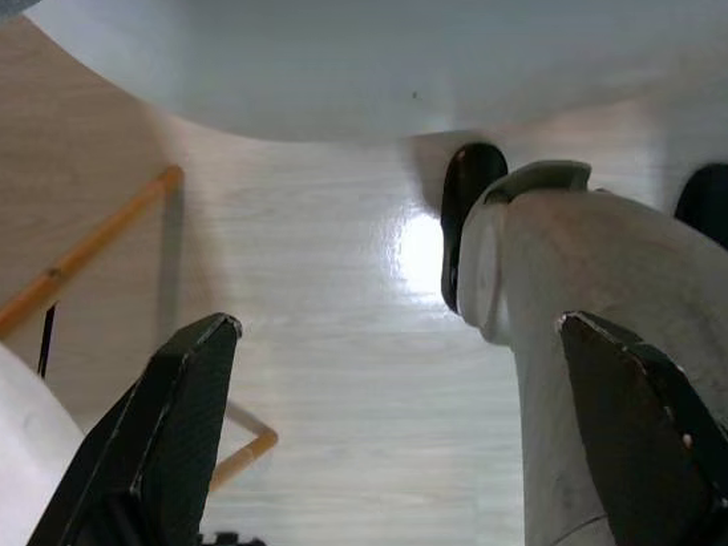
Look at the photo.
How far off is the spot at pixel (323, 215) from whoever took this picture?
Somewhere near 66.9 cm.
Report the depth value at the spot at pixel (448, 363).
It's about 73.2 cm away.
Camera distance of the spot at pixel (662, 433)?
The spot at pixel (662, 433) sits about 7.7 cm away.
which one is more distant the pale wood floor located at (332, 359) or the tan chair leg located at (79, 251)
The pale wood floor is further.
